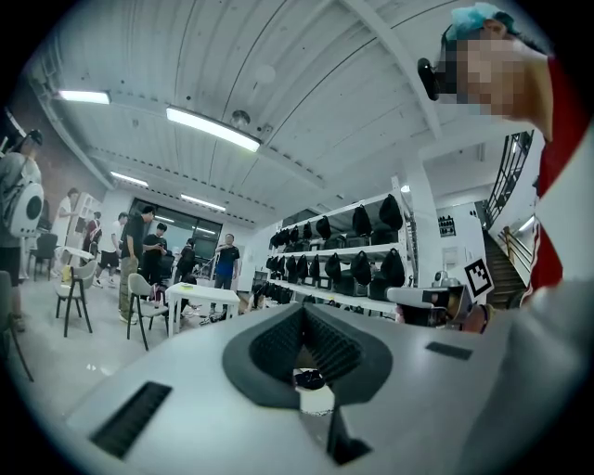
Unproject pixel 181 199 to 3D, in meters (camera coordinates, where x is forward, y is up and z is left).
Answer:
(3.822, 1.195, 3.974)

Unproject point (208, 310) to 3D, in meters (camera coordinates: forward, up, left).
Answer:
(2.553, -1.658, 2.010)

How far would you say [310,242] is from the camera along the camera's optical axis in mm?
1998

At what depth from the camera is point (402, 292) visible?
18.6cm

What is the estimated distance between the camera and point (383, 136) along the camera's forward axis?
4.663ft

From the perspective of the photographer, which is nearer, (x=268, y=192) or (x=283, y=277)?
(x=283, y=277)

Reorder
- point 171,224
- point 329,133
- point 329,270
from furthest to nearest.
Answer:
point 171,224 → point 329,133 → point 329,270

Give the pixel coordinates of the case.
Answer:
(309, 378)

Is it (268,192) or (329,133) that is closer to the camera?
(329,133)

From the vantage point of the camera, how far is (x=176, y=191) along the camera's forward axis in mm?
3274

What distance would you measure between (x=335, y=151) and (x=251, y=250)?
442.8 centimetres

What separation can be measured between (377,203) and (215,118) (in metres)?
2.204

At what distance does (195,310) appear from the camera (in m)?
2.334

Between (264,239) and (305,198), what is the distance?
3.146 meters

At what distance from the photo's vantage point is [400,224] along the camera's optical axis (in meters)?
0.844

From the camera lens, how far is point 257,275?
4.942 m

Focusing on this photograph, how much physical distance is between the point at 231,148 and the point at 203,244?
12.886 feet

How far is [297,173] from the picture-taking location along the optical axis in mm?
2148
